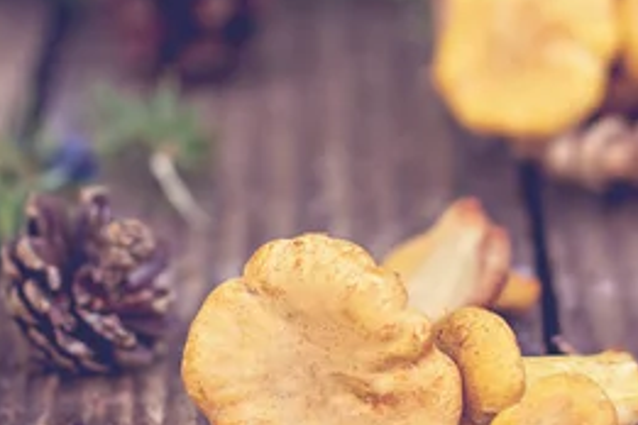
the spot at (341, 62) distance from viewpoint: 0.706 m
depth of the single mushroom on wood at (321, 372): 0.498 m
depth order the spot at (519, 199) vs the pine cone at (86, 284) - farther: The spot at (519, 199)
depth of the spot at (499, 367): 0.498 m
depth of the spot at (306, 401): 0.501 m
